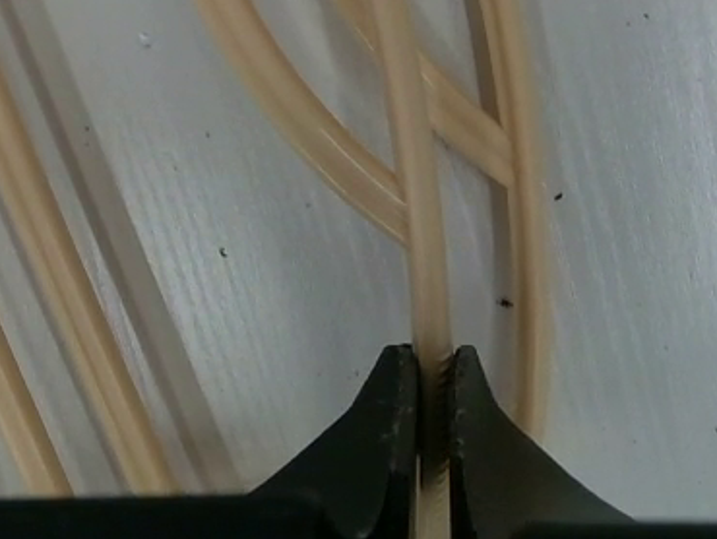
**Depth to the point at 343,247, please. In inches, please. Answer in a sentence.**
From the lens, the point at 343,247 is about 6.4 inches away.

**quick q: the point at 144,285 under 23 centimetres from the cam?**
Yes.

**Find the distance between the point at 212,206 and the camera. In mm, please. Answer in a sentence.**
Looking through the camera, the point at 212,206 is about 165 millimetres away.

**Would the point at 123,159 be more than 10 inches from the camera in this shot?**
No.

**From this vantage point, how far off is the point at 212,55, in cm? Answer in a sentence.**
From where the picture was taken, the point at 212,55 is about 15.9 centimetres away.

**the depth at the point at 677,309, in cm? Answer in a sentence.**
Looking through the camera, the point at 677,309 is about 15.4 centimetres away.

